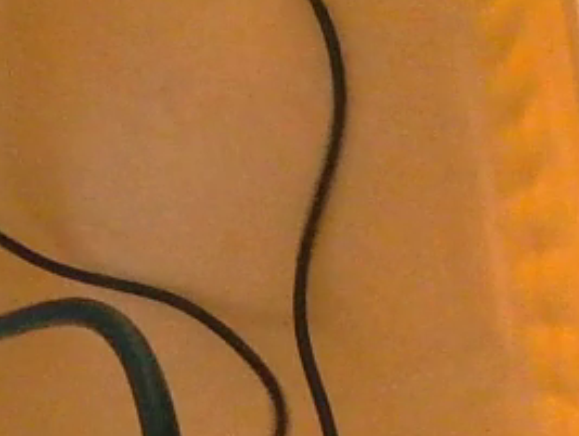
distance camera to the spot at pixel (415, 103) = 8.4 in.
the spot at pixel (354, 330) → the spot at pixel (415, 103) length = 2.3 in.
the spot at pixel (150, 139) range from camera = 8.8 in.
